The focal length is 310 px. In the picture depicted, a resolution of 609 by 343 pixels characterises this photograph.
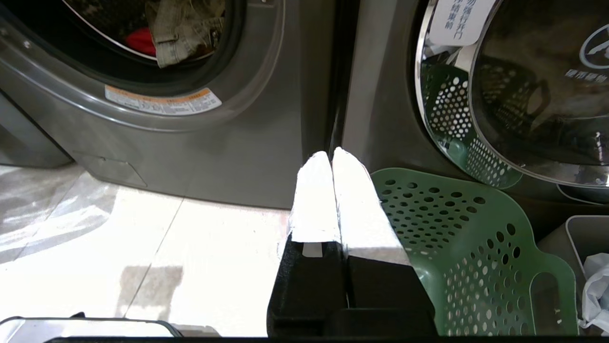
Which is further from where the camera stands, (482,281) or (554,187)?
(482,281)

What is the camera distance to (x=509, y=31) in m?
0.323

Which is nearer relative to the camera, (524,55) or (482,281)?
(524,55)

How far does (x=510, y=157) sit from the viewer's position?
447 mm

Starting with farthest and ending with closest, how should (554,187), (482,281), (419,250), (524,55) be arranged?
(419,250) > (482,281) > (554,187) > (524,55)

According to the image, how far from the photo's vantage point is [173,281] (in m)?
0.719

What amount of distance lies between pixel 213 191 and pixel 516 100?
0.659m

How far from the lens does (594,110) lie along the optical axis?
0.376 meters

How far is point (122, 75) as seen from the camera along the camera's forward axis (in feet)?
1.901

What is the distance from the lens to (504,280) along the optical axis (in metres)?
0.498

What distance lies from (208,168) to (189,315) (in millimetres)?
329

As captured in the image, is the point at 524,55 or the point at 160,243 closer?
the point at 524,55

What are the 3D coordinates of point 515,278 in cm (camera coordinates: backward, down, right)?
(-47.4, 16.5, 32.5)

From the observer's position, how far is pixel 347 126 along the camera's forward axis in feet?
1.754

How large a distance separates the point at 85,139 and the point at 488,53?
0.797m

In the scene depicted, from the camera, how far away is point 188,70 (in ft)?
1.953

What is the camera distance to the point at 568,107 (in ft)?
1.253

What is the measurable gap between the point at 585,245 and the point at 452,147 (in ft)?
1.064

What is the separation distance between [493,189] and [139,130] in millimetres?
671

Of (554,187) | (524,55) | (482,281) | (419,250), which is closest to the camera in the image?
(524,55)

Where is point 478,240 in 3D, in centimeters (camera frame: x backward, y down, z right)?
(-57.1, 12.8, 32.3)

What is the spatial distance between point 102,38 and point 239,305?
0.627m

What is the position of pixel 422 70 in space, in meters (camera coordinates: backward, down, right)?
(-0.381, -0.127, 0.144)
